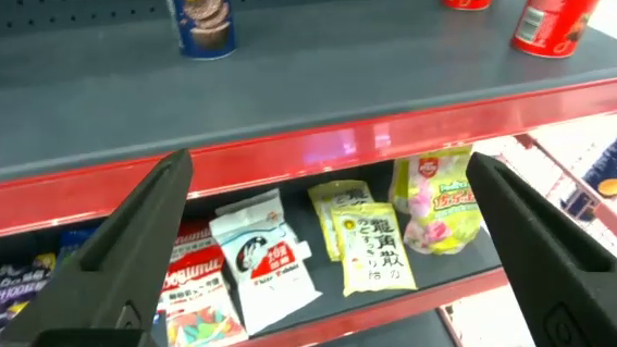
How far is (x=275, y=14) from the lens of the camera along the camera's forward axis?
1.639 feet

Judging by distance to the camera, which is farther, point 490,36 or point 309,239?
point 309,239

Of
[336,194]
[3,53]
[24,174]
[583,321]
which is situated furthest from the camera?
[336,194]

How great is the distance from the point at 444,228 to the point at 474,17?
1.162 feet

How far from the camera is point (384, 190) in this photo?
31.48 inches

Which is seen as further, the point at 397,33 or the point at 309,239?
the point at 309,239

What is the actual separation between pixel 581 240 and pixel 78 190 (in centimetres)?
30.5

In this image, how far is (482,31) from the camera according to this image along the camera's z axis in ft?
1.479

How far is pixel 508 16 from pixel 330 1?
24.9cm

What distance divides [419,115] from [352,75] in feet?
0.277

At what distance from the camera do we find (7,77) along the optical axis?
1.231 feet

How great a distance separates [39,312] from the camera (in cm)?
6.7

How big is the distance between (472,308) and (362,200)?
1.869 ft

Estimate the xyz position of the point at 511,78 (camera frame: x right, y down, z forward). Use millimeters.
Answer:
(204, -95, 358)

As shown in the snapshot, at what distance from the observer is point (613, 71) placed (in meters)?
0.373

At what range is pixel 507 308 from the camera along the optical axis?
3.444 feet

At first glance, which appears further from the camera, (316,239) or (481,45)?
(316,239)

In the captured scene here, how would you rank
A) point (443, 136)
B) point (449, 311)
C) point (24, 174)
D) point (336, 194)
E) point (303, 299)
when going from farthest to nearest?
point (449, 311) → point (336, 194) → point (303, 299) → point (443, 136) → point (24, 174)

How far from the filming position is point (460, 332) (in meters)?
0.989

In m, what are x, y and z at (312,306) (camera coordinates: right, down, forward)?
(0.008, 0.230, 0.612)

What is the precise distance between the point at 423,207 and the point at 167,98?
1.520ft

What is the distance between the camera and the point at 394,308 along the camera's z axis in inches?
25.08

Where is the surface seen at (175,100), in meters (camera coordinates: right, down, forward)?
(-0.124, -0.068, 0.333)
